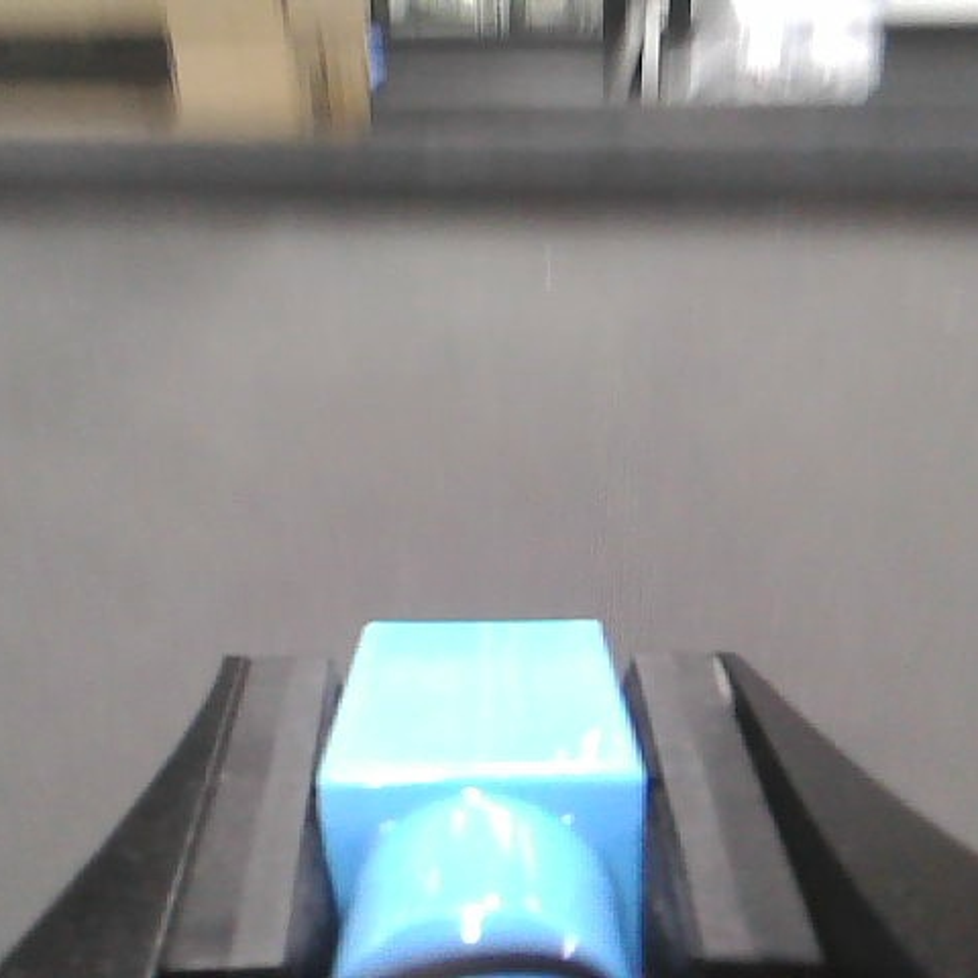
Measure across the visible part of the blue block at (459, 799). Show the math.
Actual size: about 2.9 cm
Endpoints: (318, 799), (644, 799)
Size in pixels = 644 - 318 = 326 px
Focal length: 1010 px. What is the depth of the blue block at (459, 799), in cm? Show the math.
Distance from the camera = focal length * actual size / size in pixels = 1010 * 2.9 / 326 = 9.0 cm
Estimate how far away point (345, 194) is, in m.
0.917
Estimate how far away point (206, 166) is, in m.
0.913
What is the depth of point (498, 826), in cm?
8.9
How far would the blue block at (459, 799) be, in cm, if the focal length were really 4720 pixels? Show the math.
Distance from the camera = focal length * actual size / size in pixels = 4720 * 2.9 / 326 = 42.0 cm
